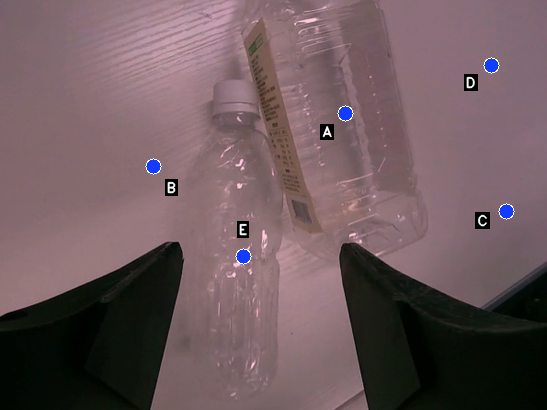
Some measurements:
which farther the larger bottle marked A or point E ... point E
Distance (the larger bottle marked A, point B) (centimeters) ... 13.7
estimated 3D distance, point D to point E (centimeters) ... 28.8
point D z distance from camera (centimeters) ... 33.4
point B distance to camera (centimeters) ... 25.5
